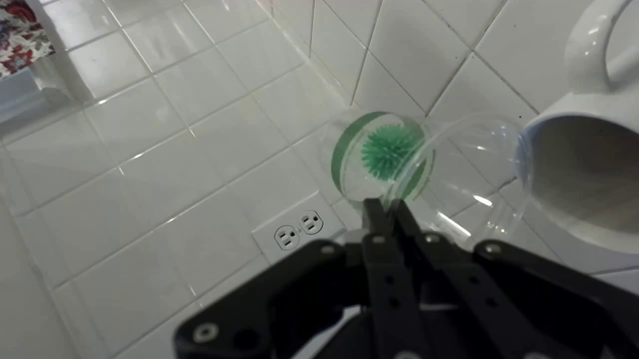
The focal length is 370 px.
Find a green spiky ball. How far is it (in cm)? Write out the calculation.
Location: (389, 146)
Opposite edges: (370, 173), (403, 126)
Span in the image = √((403 - 370)² + (173 - 126)²) = 57 px
Physical span ≈ 3.1 cm
Distance from the camera = focal length × physical span / span in the image = 370 × 3.1 / 57 = 20.1 cm
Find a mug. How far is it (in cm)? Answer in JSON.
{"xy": [582, 133], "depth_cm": 22.9}
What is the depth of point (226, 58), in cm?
61.5
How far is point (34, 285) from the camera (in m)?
0.46
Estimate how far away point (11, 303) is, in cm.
45.3
